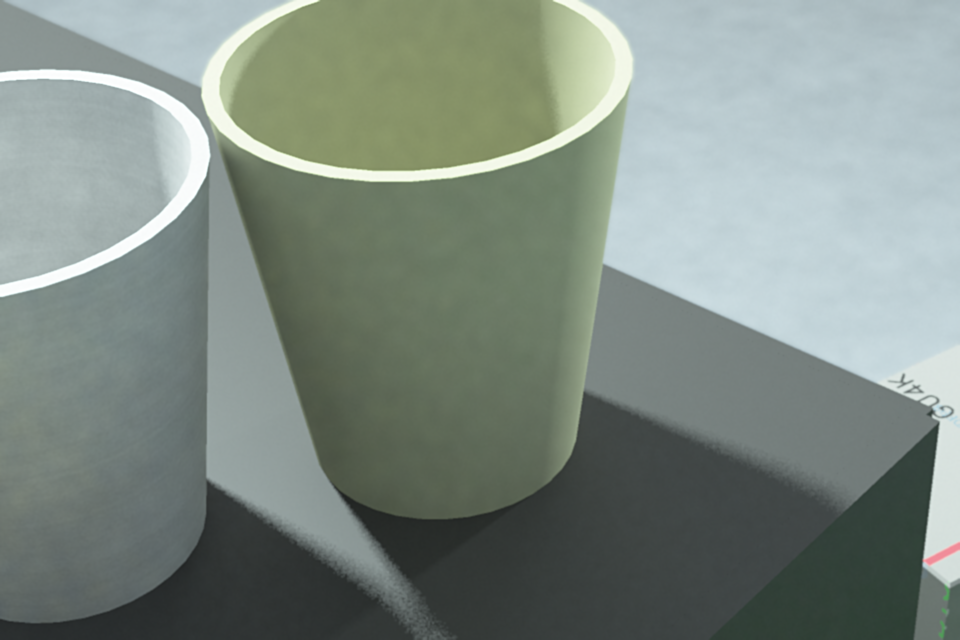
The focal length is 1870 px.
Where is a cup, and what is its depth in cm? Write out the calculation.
Pixel: (436, 264)
Opposite edges: (254, 259), (603, 259)
Apparent size = 603 − 254 = 349 px
True size ≈ 6.5 cm
Depth = focal length × true size / apparent size = 1870 × 6.5 / 349 = 34.8 cm
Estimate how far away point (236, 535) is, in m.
0.368
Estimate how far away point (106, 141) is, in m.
0.356
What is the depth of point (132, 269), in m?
0.306
